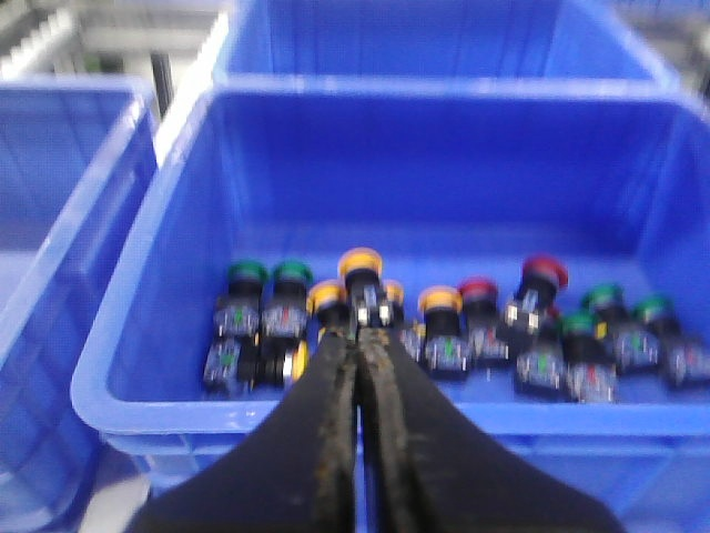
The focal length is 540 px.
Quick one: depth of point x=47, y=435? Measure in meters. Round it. 0.31 m
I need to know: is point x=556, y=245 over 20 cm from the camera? yes
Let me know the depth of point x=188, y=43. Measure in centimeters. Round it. 106 cm
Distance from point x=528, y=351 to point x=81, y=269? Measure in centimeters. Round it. 32 cm
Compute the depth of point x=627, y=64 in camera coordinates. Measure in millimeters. 561 mm
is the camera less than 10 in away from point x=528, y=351 no
